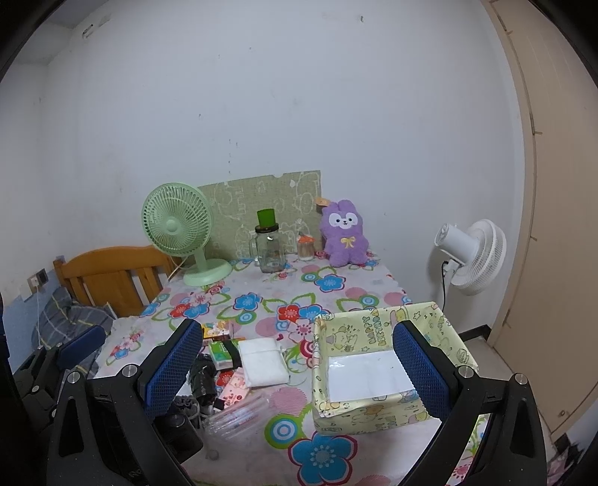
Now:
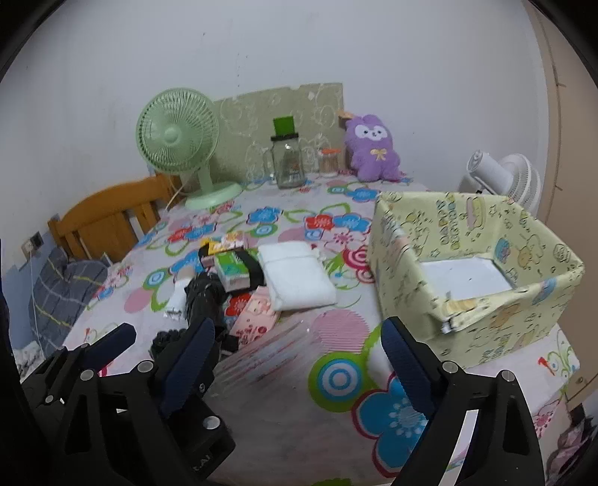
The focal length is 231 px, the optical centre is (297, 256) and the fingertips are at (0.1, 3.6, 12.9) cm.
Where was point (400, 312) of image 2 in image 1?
[315, 398]
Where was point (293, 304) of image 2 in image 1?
[258, 384]
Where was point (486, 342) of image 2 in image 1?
[370, 420]
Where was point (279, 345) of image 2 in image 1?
[248, 408]
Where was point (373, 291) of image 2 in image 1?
[315, 375]
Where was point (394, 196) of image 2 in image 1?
[328, 317]
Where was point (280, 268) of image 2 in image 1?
[252, 359]
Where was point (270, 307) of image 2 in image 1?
[245, 383]
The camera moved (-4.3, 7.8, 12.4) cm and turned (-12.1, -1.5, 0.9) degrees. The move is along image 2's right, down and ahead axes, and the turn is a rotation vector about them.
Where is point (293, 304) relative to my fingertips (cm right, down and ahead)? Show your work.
Same point in image 1: (258, 384)
Lens distortion: too large to triangulate
Depth by eye ≈ 21.8 cm
Right of the camera = (x - centre x) × depth / focal length = (293 - 297) × 21.8 / 231 = -0.4 cm
Down from the camera = (y - centre y) × depth / focal length = (304 - 256) × 21.8 / 231 = 4.5 cm
Offset = (right, down, depth) - fingertips = (-0.4, 4.5, 21.8) - (0.1, 3.6, 12.9) = (-0.5, 0.9, 8.9) cm
Would the fingertips close on that exact spot? no
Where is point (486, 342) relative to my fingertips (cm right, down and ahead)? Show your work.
Same point in image 1: (370, 420)
Lens distortion: too large to triangulate
Depth by eye ≈ 11.3 cm
Right of the camera ≈ 13.4 cm
Down from the camera ≈ 6.1 cm
Offset = (right, down, depth) - fingertips = (13.4, 6.1, 11.3) - (0.1, 3.6, 12.9) = (13.3, 2.5, -1.6) cm
Would the fingertips close on that exact spot? no
